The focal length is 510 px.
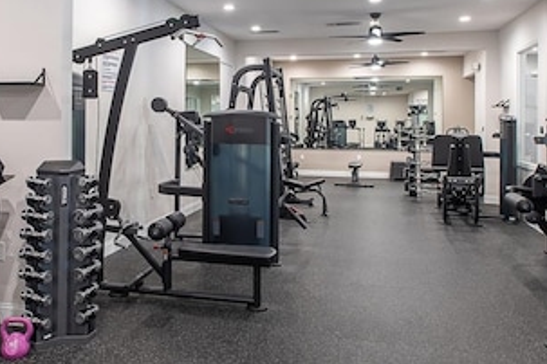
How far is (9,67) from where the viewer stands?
2916mm

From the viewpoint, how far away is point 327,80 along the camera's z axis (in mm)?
11207

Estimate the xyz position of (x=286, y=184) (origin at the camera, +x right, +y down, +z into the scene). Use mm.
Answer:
(126, 8, 6613)

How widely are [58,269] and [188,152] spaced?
288cm

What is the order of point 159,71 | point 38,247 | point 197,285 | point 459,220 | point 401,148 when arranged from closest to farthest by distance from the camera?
point 38,247, point 197,285, point 159,71, point 459,220, point 401,148

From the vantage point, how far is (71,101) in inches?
119

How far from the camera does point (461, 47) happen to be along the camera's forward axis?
877 cm

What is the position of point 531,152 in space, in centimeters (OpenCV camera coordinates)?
(337, -45, 728)

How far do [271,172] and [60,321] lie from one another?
1936mm

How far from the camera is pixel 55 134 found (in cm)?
295

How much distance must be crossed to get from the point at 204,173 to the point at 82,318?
1.66 m

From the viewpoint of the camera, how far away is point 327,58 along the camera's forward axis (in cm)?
1066

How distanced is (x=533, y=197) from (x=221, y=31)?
555cm

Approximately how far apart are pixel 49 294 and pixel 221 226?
64.2 inches

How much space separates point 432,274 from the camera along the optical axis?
4.41m

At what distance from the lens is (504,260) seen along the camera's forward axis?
495cm

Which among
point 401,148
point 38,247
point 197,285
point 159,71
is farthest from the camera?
point 401,148

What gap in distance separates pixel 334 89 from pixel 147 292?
9.23 meters

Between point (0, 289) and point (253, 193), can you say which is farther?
point (253, 193)

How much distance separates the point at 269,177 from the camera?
411 cm

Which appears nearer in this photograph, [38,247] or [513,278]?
[38,247]

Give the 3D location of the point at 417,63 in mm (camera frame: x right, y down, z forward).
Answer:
(2938, -2497, 10849)

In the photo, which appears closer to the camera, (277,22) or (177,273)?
(177,273)
